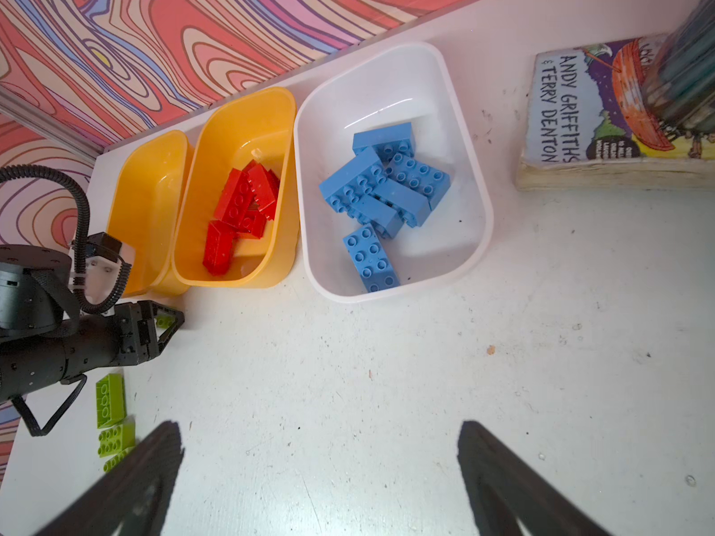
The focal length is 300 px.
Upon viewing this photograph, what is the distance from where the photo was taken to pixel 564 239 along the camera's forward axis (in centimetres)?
28.4

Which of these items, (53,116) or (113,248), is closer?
(113,248)

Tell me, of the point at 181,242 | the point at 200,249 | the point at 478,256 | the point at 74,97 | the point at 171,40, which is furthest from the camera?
the point at 74,97

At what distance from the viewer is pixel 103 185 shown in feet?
1.950

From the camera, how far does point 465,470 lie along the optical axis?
0.098 meters

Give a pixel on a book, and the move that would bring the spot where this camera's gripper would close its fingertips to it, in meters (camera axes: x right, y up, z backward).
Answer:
(577, 117), offset (0.197, 0.170, -0.190)

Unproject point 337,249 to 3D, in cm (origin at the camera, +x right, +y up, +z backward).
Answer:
(-2.6, 2.0, -33.9)

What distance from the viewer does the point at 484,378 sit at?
274mm

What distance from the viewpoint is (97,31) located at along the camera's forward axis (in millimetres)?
428

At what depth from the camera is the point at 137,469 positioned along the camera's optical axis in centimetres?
6.6

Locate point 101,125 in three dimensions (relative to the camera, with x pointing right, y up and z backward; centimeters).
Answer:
(-58.0, 30.4, -60.4)

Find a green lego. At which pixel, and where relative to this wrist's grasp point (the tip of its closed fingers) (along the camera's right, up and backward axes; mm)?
[165,321], offset (-249, -19, -286)

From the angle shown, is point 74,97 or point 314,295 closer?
point 314,295

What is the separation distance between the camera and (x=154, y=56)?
0.467 metres

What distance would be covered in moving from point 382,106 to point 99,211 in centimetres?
61.7

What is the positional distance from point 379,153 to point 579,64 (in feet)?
0.604

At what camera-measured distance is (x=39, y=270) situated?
8.17 inches

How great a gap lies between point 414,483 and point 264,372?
0.605 feet

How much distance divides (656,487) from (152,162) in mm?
676
